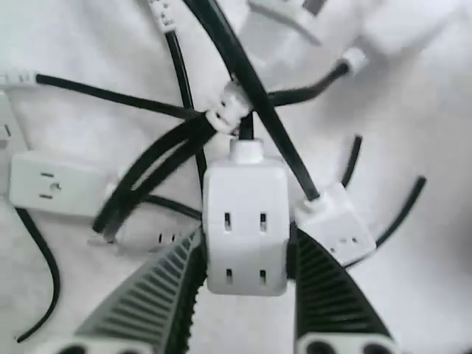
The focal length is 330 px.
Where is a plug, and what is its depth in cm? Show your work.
Position in the image: (246, 212)
Opposite edges: (246, 141), (246, 294)
Apparent size = 294 − 141 = 153 px
Physical size ≈ 5.4 cm
Depth = focal length × physical size / apparent size = 330 × 5.4 / 153 = 11.6 cm
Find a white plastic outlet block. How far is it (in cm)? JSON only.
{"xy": [330, 219], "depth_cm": 17.7}
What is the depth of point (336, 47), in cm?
15.3
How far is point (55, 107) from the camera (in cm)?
17.0
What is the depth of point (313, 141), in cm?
17.0
